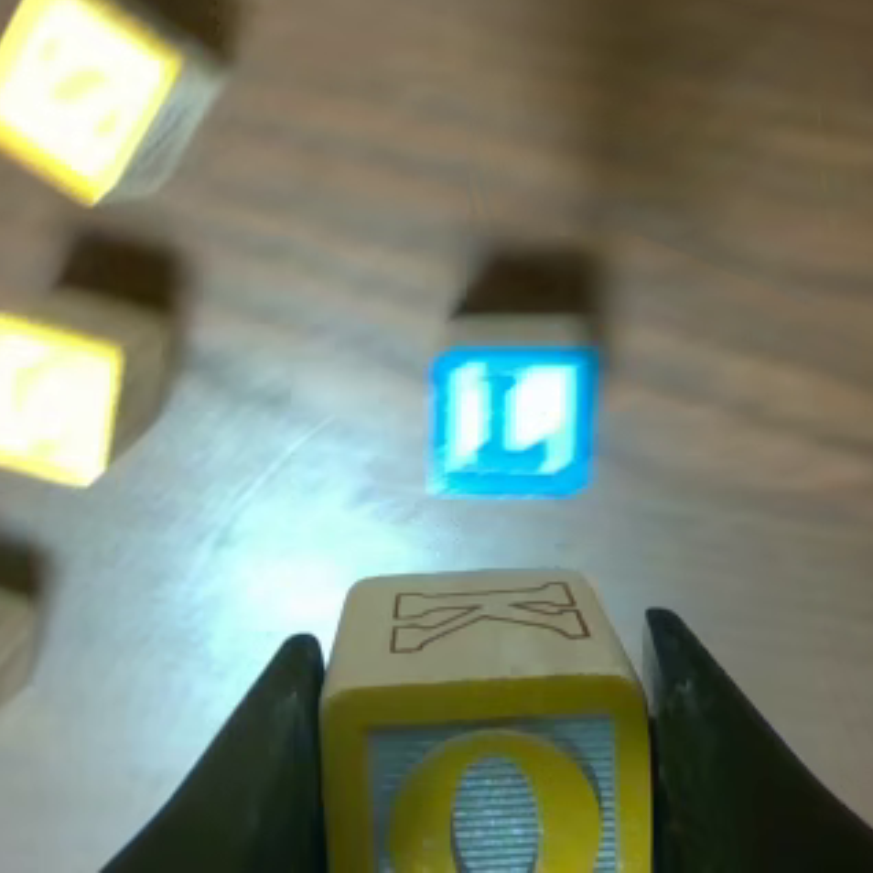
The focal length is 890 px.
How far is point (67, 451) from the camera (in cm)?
18.4
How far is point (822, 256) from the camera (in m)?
0.195
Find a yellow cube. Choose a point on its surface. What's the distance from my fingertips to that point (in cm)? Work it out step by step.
Where the fingertips would meet: pixel (455, 701), depth ≈ 9.5 cm
Yellow cube: pixel (481, 695), depth ≈ 7.8 cm
Forward = object depth − fingertip depth = 7.8 − 9.5 = -1.7 cm
Right of the fingertips ≈ 0.2 cm
Down from the fingertips ≈ -0.7 cm
Distance = √(forward² + right² + down²) = √((-1.7)² + 0.2² + (-0.7)²) = 1.8 cm
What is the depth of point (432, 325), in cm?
20.3
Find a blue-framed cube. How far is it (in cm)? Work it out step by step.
Location: (511, 393)
Edges: (435, 421), (594, 421)
Size in pixels = 594 − 435 = 159 px
Physical size ≈ 3.1 cm
Distance = focal length × physical size / size in pixels = 890 × 3.1 / 159 = 17.4 cm
